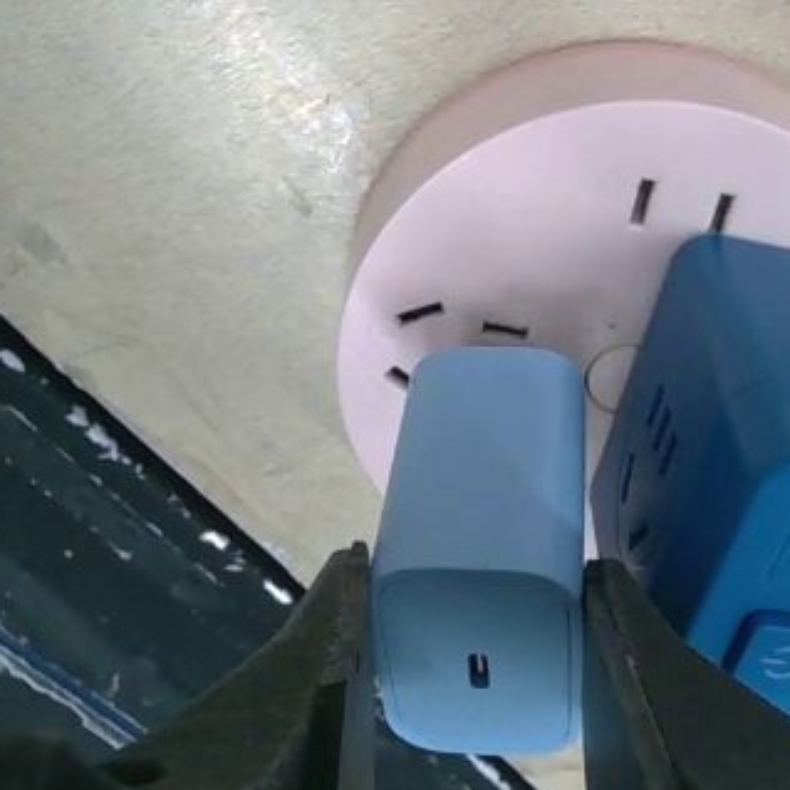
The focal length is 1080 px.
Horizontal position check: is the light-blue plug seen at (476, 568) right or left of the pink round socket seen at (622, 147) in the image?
left

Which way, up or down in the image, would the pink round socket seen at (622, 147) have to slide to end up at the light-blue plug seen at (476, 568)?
down

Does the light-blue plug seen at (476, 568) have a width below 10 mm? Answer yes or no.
No

